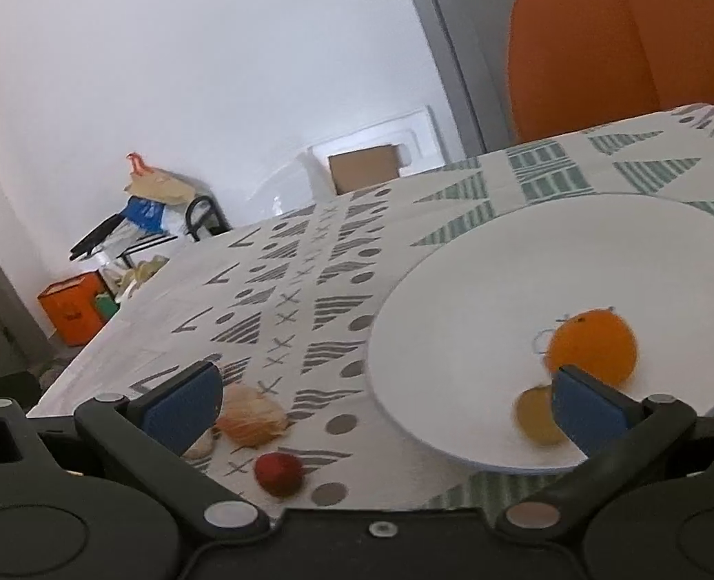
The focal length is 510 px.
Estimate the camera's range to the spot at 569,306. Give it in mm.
278 millimetres
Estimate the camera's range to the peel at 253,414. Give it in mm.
297 millimetres
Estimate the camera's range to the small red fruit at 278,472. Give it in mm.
244 millimetres
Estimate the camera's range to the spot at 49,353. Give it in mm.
2535 millimetres
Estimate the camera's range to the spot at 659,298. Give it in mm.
243 millimetres
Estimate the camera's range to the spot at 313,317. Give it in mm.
389 millimetres
